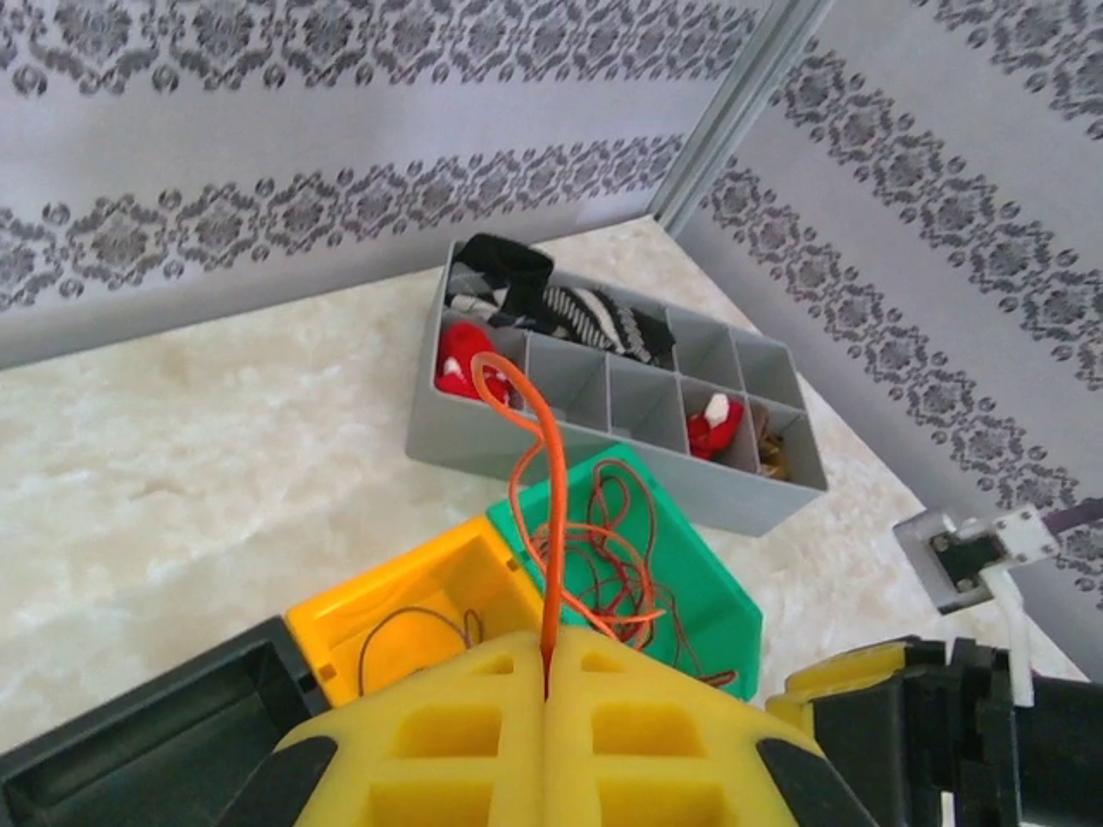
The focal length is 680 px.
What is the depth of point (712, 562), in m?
0.426
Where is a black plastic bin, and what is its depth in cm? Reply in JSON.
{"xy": [166, 753], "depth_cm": 32.6}
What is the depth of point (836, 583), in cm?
56.5
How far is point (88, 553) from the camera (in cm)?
36.7
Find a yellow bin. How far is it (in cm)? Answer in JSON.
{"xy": [466, 576], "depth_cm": 39.9}
